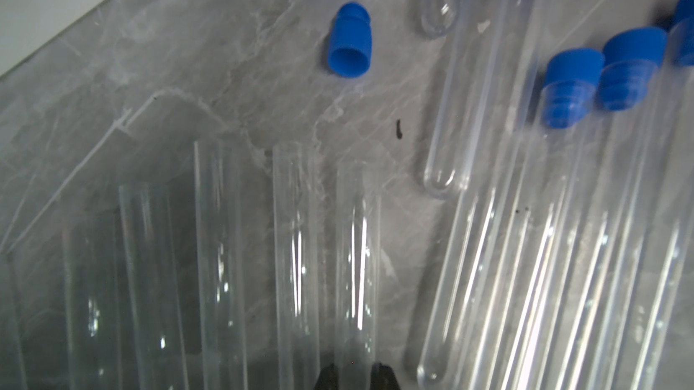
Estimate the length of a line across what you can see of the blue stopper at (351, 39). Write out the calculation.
True size ≈ 1.5 cm
Endpoints: (329, 37), (372, 41)
Apparent size = √((372 − 329)² + (41 − 37)²) = 43 px
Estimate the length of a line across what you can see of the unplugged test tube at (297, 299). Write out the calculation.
True size ≈ 1.6 cm
Endpoints: (276, 300), (318, 299)
Apparent size = √((318 − 276)² + (300 − 299)²) = 42 px
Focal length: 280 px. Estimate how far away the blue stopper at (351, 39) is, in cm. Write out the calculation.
Distance = focal length × true size ÷ apparent size = 280 × 1.5 ÷ 43 = 9.8 cm
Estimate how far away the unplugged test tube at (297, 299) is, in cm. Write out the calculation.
Distance = focal length × true size ÷ apparent size = 280 × 1.6 ÷ 42 = 10.7 cm
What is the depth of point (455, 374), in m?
0.102
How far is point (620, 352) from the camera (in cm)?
9.7
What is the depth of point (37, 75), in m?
0.122
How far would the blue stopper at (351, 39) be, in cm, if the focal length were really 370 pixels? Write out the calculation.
Distance = focal length × true size ÷ apparent size = 370 × 1.5 ÷ 43 = 12.9 cm
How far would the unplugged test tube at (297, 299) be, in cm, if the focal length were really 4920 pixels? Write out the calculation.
Distance = focal length × true size ÷ apparent size = 4920 × 1.6 ÷ 42 = 187.4 cm
